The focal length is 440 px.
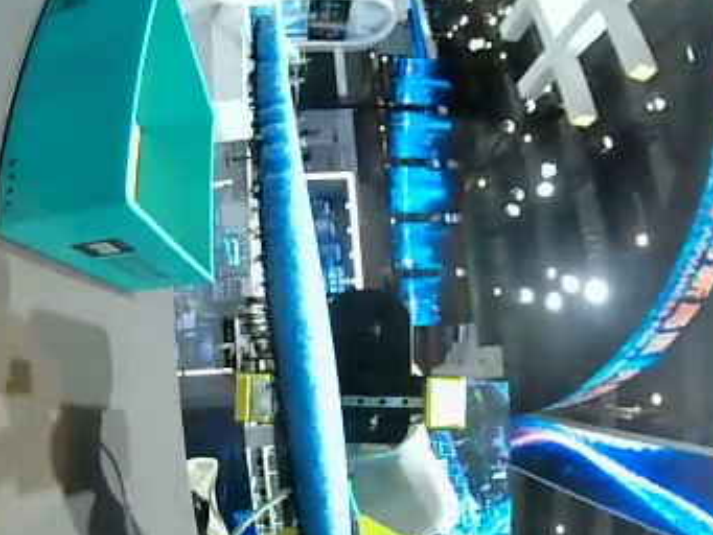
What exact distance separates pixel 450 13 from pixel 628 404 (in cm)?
710.7

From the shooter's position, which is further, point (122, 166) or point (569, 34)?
point (569, 34)

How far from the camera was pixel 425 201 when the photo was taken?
7.106 metres

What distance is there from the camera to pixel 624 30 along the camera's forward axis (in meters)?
3.893

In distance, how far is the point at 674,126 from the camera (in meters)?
3.755

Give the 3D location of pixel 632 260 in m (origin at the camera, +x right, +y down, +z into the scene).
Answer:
(3.185, -0.234, 4.455)

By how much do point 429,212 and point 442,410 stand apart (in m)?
7.063

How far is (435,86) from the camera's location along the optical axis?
7266 millimetres

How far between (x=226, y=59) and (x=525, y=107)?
4.318 m

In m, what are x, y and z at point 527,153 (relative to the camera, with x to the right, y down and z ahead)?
(2.607, -1.862, 6.389)

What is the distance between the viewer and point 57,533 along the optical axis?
303 millimetres

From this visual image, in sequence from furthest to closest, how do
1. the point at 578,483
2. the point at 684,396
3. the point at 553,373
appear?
the point at 553,373, the point at 578,483, the point at 684,396

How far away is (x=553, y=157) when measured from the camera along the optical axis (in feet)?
19.212

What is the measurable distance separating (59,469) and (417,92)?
768.5cm

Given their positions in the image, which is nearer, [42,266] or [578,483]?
[42,266]

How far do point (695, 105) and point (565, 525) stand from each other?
574.9cm

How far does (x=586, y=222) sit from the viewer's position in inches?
204.87

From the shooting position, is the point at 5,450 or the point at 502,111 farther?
the point at 502,111

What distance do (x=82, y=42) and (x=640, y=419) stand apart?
18.775ft

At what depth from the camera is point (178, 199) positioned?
67.6 cm

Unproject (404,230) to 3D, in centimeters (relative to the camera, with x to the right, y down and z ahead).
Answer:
(75.1, -58.9, 698.3)

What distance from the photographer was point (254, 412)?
0.723ft

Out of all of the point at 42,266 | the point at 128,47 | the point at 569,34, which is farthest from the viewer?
the point at 569,34
